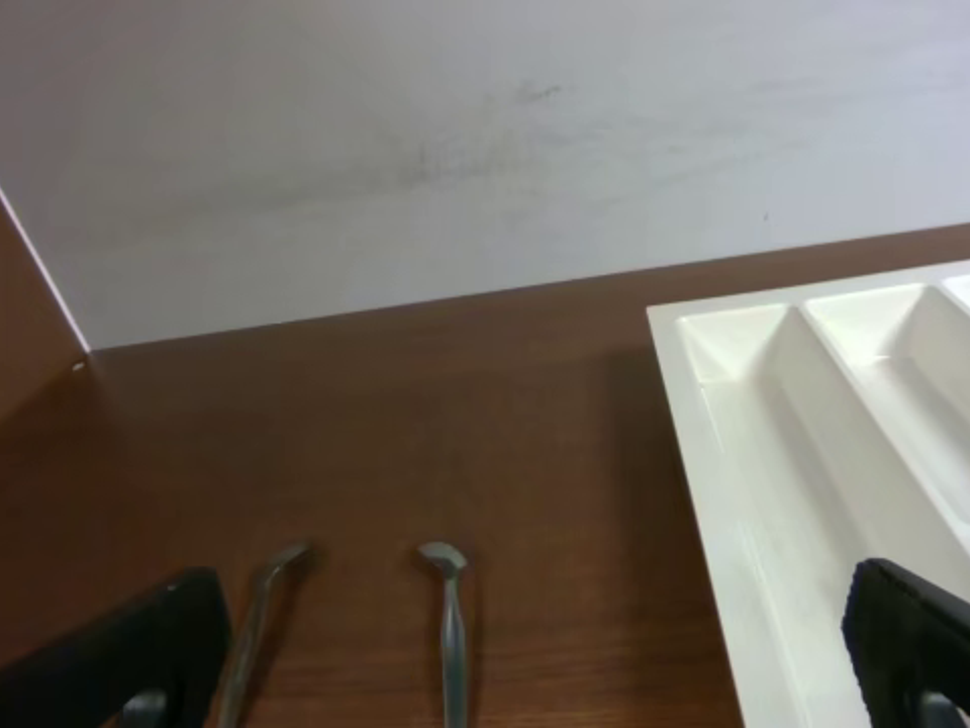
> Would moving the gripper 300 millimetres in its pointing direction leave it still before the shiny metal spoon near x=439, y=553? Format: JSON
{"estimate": false}
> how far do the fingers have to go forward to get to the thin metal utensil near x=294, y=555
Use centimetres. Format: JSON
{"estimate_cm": 20.0}
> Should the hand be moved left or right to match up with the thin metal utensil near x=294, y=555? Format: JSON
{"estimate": "left"}
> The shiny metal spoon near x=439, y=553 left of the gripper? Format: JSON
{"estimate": true}
